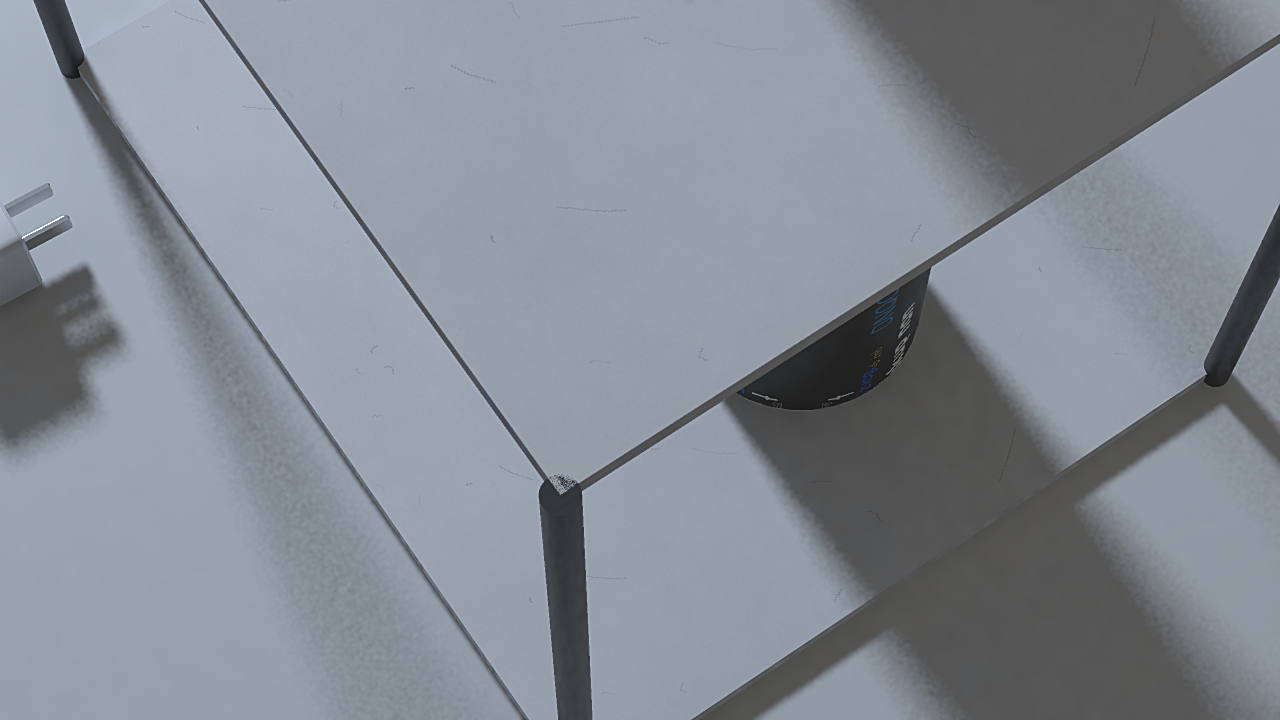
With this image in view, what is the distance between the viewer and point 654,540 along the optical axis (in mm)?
839

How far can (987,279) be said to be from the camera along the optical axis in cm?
87.2

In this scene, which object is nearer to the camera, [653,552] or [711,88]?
[711,88]

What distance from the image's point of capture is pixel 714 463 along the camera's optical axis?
0.848 m

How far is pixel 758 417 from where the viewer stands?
85.4 centimetres

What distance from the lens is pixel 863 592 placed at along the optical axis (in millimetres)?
833

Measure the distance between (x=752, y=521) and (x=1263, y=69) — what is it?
8.91 inches

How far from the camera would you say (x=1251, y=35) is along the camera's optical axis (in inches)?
24.54

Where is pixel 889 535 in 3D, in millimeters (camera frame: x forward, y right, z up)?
(840, 73, -52)

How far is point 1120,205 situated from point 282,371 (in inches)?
10.40

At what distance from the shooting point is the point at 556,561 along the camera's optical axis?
1.993 ft

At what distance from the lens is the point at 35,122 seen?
0.898 metres

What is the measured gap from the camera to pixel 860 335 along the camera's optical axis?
80.5 cm

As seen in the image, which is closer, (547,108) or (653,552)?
(547,108)

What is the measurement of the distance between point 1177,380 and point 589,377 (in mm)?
318

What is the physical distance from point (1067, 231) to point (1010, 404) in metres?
0.061

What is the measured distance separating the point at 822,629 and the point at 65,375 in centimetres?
24.2

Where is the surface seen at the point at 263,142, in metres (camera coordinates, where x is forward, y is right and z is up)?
(0.889, -0.117, 0.068)

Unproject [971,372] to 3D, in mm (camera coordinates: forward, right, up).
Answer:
(860, 100, -4)

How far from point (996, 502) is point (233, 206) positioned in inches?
9.86
